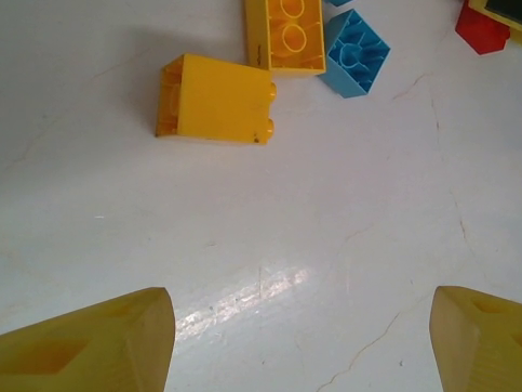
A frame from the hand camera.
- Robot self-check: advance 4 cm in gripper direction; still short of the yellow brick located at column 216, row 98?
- Yes.
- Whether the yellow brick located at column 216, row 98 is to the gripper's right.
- No.
